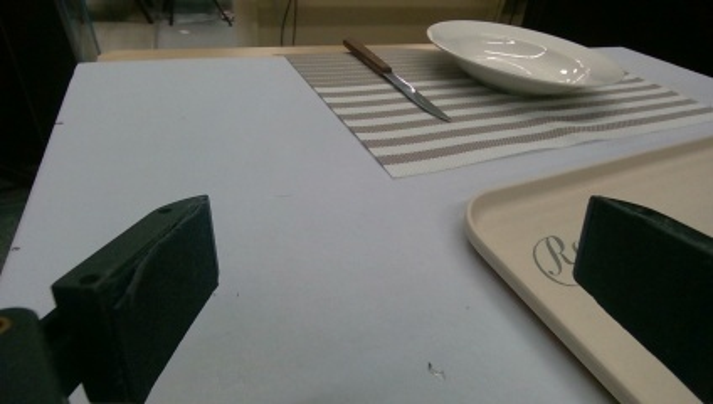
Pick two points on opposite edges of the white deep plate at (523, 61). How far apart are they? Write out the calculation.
Real size ≈ 18.7 cm
Opposite edges: (429, 38), (611, 84)
Size in pixels = √((611 − 429)² + (84 − 38)²) = 188 px
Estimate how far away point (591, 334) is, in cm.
16.1
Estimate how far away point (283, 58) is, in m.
0.400
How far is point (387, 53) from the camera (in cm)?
45.8
